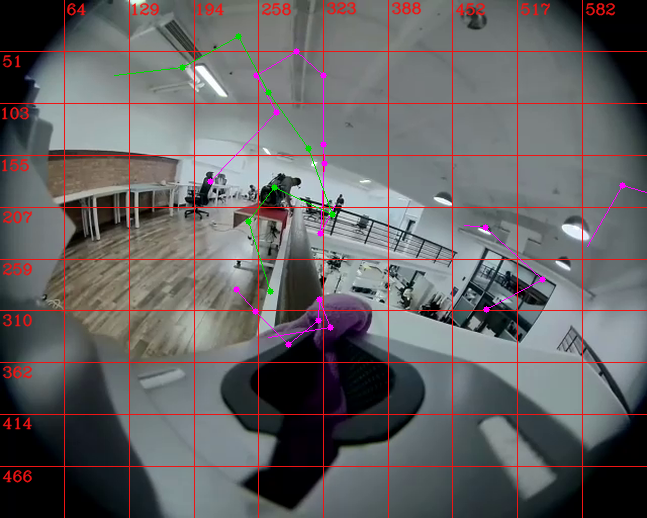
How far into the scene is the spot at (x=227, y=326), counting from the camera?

about 110 cm

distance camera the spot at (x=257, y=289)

about 167 cm

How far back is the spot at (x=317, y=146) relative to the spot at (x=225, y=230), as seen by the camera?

about 72 cm

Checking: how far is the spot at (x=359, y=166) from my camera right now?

about 411 cm

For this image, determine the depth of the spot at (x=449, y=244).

about 608 cm

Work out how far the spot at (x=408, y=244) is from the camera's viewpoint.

about 578 cm

